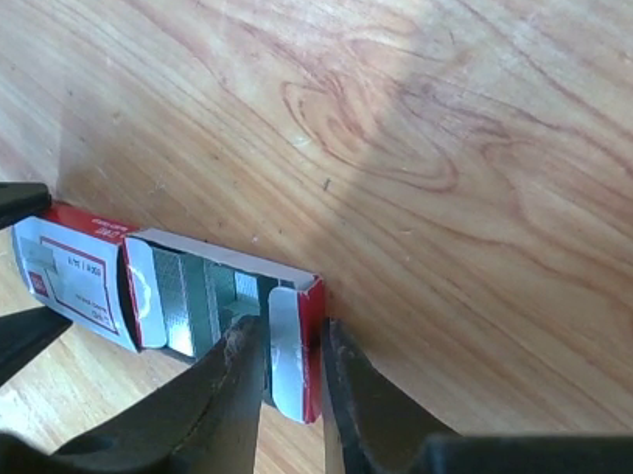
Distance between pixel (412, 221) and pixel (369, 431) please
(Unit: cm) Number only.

5.7

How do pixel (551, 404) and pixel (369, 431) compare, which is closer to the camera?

pixel (369, 431)

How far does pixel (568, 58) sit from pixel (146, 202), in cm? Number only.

13.0

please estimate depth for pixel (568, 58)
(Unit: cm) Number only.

9.8

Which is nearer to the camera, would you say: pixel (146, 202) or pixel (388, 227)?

pixel (388, 227)

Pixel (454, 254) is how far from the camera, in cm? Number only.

12.3

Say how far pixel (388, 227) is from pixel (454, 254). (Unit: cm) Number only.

1.6

